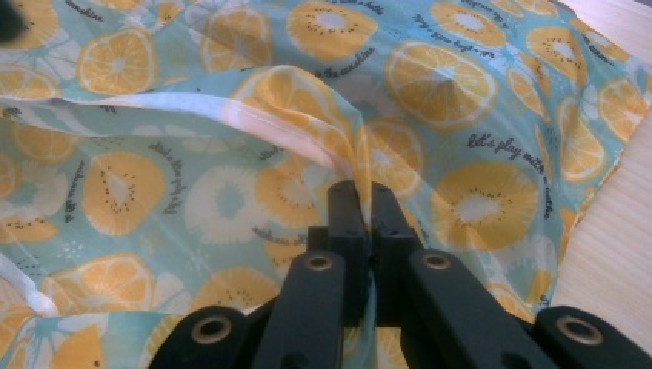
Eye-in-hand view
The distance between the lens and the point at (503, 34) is 173 millimetres.
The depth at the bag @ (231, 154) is 162 millimetres.
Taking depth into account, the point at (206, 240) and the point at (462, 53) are 146 millimetres apart.
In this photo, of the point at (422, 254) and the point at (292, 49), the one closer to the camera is the point at (422, 254).
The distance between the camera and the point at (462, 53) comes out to 154 millimetres.
